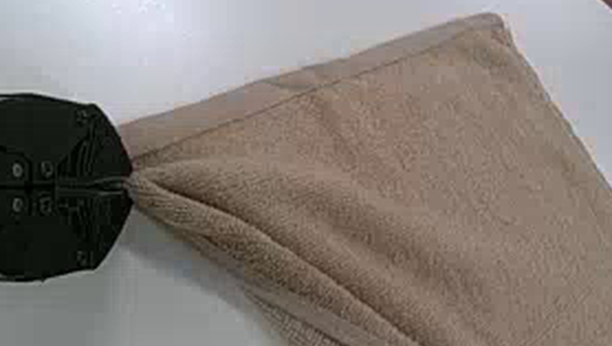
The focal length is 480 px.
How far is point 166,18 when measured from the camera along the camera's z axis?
24.7 cm

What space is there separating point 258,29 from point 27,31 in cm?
11.7

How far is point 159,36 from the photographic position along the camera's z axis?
244 mm

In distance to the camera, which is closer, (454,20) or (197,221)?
(197,221)

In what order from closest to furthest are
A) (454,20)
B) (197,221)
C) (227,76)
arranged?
(197,221)
(227,76)
(454,20)

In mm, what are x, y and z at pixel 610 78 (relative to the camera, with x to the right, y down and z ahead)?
(249, -77, 399)

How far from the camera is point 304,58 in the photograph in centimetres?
28.6

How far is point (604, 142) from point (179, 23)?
1.087ft

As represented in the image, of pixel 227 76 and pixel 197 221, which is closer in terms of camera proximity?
pixel 197 221

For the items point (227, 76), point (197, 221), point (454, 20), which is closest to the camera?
point (197, 221)

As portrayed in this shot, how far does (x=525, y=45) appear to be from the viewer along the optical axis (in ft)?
1.227

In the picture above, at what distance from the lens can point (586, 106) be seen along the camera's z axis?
0.383 metres

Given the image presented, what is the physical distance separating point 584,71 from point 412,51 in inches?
6.41

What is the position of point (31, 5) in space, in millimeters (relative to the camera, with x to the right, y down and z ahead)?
(-128, -78, 218)

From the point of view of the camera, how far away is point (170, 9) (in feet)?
0.816

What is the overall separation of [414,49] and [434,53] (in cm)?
1.8

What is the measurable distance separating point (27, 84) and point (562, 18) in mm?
390

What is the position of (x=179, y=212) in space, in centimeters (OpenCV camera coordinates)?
(-5.9, 1.8, 21.9)

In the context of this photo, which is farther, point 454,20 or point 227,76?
point 454,20

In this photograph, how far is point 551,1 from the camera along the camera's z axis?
39.5 cm

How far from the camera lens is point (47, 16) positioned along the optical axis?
0.220 meters

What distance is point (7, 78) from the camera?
0.687 feet
